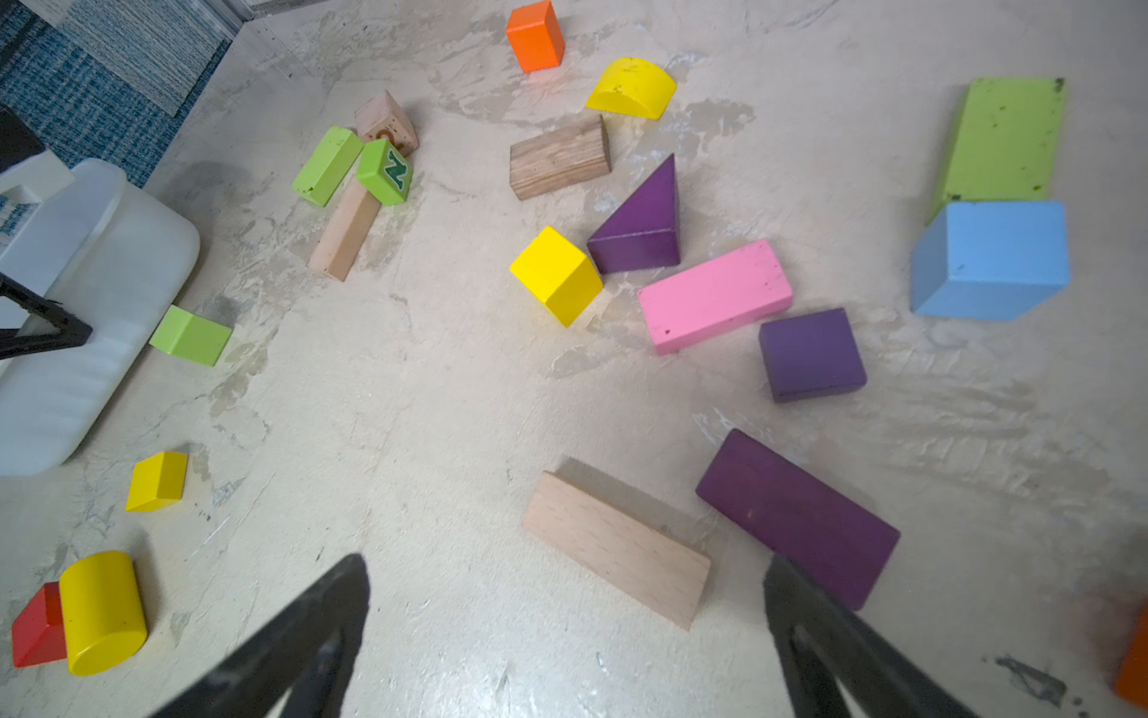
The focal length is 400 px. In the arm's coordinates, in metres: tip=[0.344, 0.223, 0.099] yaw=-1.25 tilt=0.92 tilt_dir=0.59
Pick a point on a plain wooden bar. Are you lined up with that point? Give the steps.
Plain wooden bar: pixel (631, 554)
Spot straight below the gripper: (631, 570)
Offset right in the image ≈ 0.001 m
Offset up in the image ≈ 0.005 m
Image right, in the arm's axes = (cos(yaw), sin(yaw)) = (cos(-1.25), sin(-1.25)) = (0.315, -0.949)
Image up, in the arm's axes = (-sin(yaw), cos(yaw)) = (0.949, 0.315)
Move = offset right · image right + offset up · image up = 0.001 · (0.315, -0.949) + 0.005 · (0.949, 0.315) = (0.005, 0.001) m
New position = tip + move = (0.344, 0.223) + (0.005, 0.001) = (0.349, 0.224) m
Length of the move = √(0.005² + 0.001²) = 0.005 m
Lined up (within 0.02 m)? 0.005 < 0.02, so yes
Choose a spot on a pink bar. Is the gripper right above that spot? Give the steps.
Pink bar: pixel (723, 295)
Spot straight below the gripper: (631, 570)
Offset right in the image ≈ 0.049 m
Offset up in the image ≈ 0.104 m
Image right, in the arm's axes = (cos(yaw), sin(yaw)) = (cos(-1.25), sin(-1.25)) = (0.315, -0.949)
Image up, in the arm's axes = (-sin(yaw), cos(yaw)) = (0.949, 0.315)
Move = offset right · image right + offset up · image up = 0.049 · (0.315, -0.949) + 0.104 · (0.949, 0.315) = (0.114, -0.014) m
New position = tip + move = (0.344, 0.223) + (0.114, -0.014) = (0.458, 0.209) m
Length of the move = √(0.114² + (-0.014)²) = 0.115 m
Lined up (within 0.02 m)? 0.115 ≥ 0.02, so no
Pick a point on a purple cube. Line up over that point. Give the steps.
Purple cube: pixel (811, 355)
Spot straight below the gripper: (631, 570)
Offset right in the image ≈ 0.077 m
Offset up in the image ≈ 0.073 m
Image right, in the arm's axes = (cos(yaw), sin(yaw)) = (cos(-1.25), sin(-1.25)) = (0.315, -0.949)
Image up, in the arm's axes = (-sin(yaw), cos(yaw)) = (0.949, 0.315)
Move = offset right · image right + offset up · image up = 0.077 · (0.315, -0.949) + 0.073 · (0.949, 0.315) = (0.094, -0.050) m
New position = tip + move = (0.344, 0.223) + (0.094, -0.050) = (0.438, 0.173) m
Length of the move = √(0.094² + (-0.050)²) = 0.106 m
Lined up before the move (within 0.02 m)? 0.106 ≥ 0.02, so no
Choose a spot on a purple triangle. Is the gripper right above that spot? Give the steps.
Purple triangle: pixel (635, 240)
Spot straight below the gripper: (631, 570)
Offset right in the image ≈ 0.013 m
Offset up in the image ≈ 0.133 m
Image right, in the arm's axes = (cos(yaw), sin(yaw)) = (cos(-1.25), sin(-1.25)) = (0.315, -0.949)
Image up, in the arm's axes = (-sin(yaw), cos(yaw)) = (0.949, 0.315)
Move = offset right · image right + offset up · image up = 0.013 · (0.315, -0.949) + 0.133 · (0.949, 0.315) = (0.130, 0.030) m
New position = tip + move = (0.344, 0.223) + (0.130, 0.030) = (0.474, 0.253) m
Length of the move = √(0.130² + 0.030²) = 0.133 m
Lined up (within 0.02 m)? 0.133 ≥ 0.02, so no
